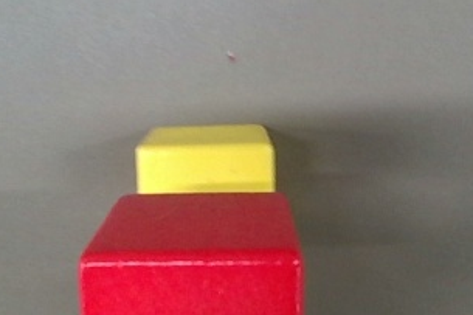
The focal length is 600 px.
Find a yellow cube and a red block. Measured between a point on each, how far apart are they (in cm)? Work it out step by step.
Yellow cube: at (207, 160), depth ≈ 22.3 cm
Red block: at (191, 312), depth ≈ 13.4 cm
Offset across the image ≈ 2.9 cm
Depth offset = 22.3 − 13.4 = 8.9 cm
Straight-line distance = √(offset across the image² + depth offset²) = √(2.9² + 8.9²) = 9.4 cm
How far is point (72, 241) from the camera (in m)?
0.27
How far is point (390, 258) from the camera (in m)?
0.28
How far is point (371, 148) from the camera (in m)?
0.27
